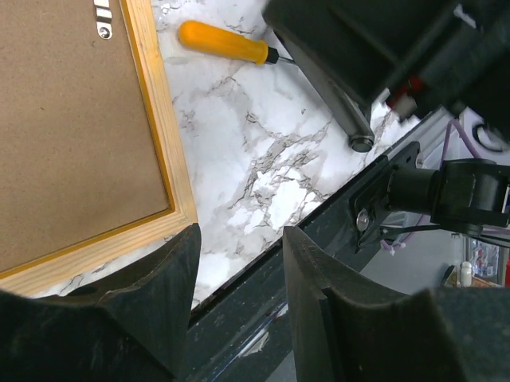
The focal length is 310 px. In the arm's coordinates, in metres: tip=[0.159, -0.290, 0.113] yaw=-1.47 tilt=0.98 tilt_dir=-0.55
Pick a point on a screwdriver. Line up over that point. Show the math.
Screwdriver: pixel (197, 36)
Spot straight below the gripper: (161, 208)
Offset right in the image ≈ 0.029 m
Offset up in the image ≈ 0.117 m
Image right, in the arm's axes = (cos(yaw), sin(yaw)) = (cos(-1.47), sin(-1.47)) = (0.101, -0.995)
Image up, in the arm's axes = (-sin(yaw), cos(yaw)) = (0.995, 0.101)
Move = offset right * image right + offset up * image up = 0.029 * (0.101, -0.995) + 0.117 * (0.995, 0.101) = (0.119, -0.017) m
Target = tip + move = (0.159, -0.290) + (0.119, -0.017) = (0.278, -0.307) m
Distance to move = sqrt(0.119^2 + (-0.017)^2) = 0.120 m
Already lined up (within 0.02 m)? 0.120 >= 0.02, so no
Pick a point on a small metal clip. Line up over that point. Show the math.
Small metal clip: pixel (103, 13)
Spot straight below the gripper: (161, 208)
Offset right in the image ≈ -0.032 m
Offset up in the image ≈ 0.115 m
Image right, in the arm's axes = (cos(yaw), sin(yaw)) = (cos(-1.47), sin(-1.47)) = (0.101, -0.995)
Image up, in the arm's axes = (-sin(yaw), cos(yaw)) = (0.995, 0.101)
Move = offset right * image right + offset up * image up = -0.032 * (0.101, -0.995) + 0.115 * (0.995, 0.101) = (0.111, 0.043) m
Target = tip + move = (0.159, -0.290) + (0.111, 0.043) = (0.270, -0.247) m
Distance to move = sqrt(0.111^2 + 0.043^2) = 0.119 m
Already lined up (within 0.02 m)? 0.119 >= 0.02, so no
